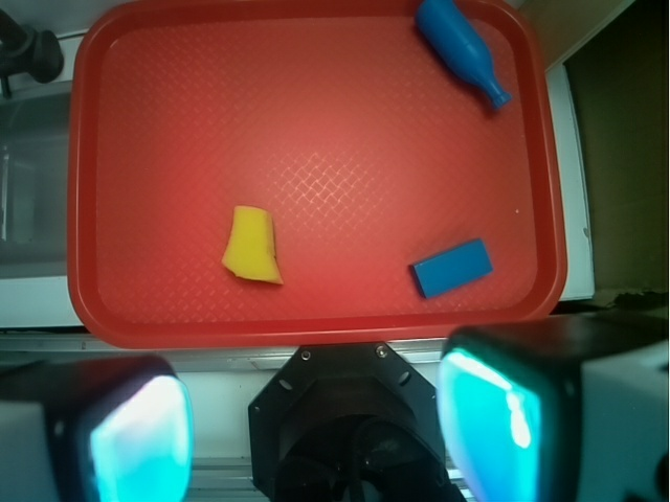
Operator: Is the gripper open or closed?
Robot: It is open.
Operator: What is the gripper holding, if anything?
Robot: The gripper isn't holding anything.
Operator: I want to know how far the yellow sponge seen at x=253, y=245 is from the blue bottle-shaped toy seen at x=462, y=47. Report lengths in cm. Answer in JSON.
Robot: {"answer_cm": 25.2}
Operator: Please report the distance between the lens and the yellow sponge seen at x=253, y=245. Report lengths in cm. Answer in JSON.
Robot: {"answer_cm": 29.6}
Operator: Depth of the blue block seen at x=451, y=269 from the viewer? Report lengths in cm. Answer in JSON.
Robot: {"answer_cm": 29.7}
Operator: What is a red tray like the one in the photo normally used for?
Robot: It is normally used for carrying or serving food and drinks.
